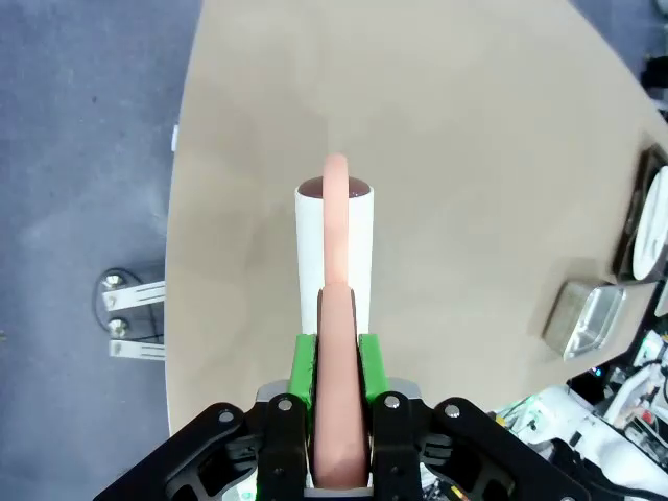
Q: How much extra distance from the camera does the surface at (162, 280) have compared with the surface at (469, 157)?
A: approximately 0.721 m
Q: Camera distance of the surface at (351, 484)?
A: approximately 0.095 m
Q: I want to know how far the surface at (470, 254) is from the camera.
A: approximately 0.381 m
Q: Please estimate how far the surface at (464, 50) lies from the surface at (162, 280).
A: approximately 1.021 m
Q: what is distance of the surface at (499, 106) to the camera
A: approximately 0.328 m
